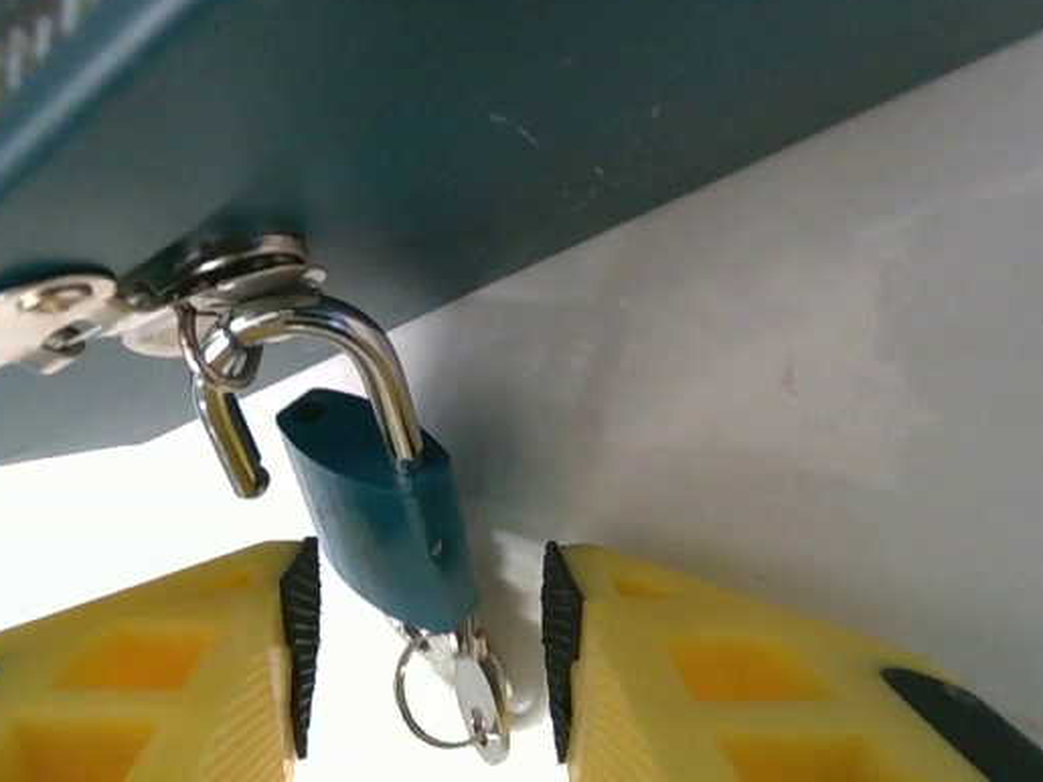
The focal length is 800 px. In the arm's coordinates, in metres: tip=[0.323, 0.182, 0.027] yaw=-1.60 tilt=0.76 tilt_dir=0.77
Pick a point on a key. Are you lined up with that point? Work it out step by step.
Key: pixel (480, 695)
Going straight down, the gripper lands at: (432, 580)
Error right in the picture: about 0.001 m
Error up in the picture: about -0.017 m
Picture right, in the arm's axes = (cos(yaw), sin(yaw)) = (cos(-1.60), sin(-1.60)) = (-0.029, -1.000)
Picture up, in the arm's axes = (-sin(yaw), cos(yaw)) = (1.000, -0.029)
Move = error right * picture right + error up * picture up = 0.001 * (-0.029, -1.000) + (-0.017) * (1.000, -0.029) = (-0.017, -0.001) m
New position = tip + move = (0.323, 0.182) + (-0.017, -0.001) = (0.306, 0.181) m
Distance to move = sqrt((-0.017)^2 + (-0.001)^2) = 0.017 m
Lined up (within 0.02 m)? 0.017 < 0.02, so yes
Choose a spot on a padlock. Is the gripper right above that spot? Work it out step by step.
Padlock: pixel (381, 509)
Going straight down, the gripper lands at: (432, 580)
Error right in the picture: about -0.001 m
Error up in the picture: about 0.010 m
Picture right, in the arm's axes = (cos(yaw), sin(yaw)) = (cos(-1.60), sin(-1.60)) = (-0.029, -1.000)
Picture up, in the arm's axes = (-sin(yaw), cos(yaw)) = (1.000, -0.029)
Move = error right * picture right + error up * picture up = -0.001 * (-0.029, -1.000) + 0.010 * (1.000, -0.029) = (0.010, 0.001) m
New position = tip + move = (0.323, 0.182) + (0.010, 0.001) = (0.333, 0.183) m
Distance to move = sqrt(0.010^2 + 0.001^2) = 0.010 m
Lined up (within 0.02 m)? 0.010 < 0.02, so yes
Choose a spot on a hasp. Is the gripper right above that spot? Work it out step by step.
Hasp: pixel (21, 321)
Going straight down, the gripper lands at: (432, 580)
Error right in the picture: about -0.005 m
Error up in the picture: about 0.031 m
Picture right, in the arm's axes = (cos(yaw), sin(yaw)) = (cos(-1.60), sin(-1.60)) = (-0.029, -1.000)
Picture up, in the arm's axes = (-sin(yaw), cos(yaw)) = (1.000, -0.029)
Move = error right * picture right + error up * picture up = -0.005 * (-0.029, -1.000) + 0.031 * (1.000, -0.029) = (0.031, 0.004) m
New position = tip + move = (0.323, 0.182) + (0.031, 0.004) = (0.354, 0.186) m
Distance to move = sqrt(0.031^2 + 0.004^2) = 0.031 m
Lined up (within 0.02 m)? 0.031 >= 0.02, so no
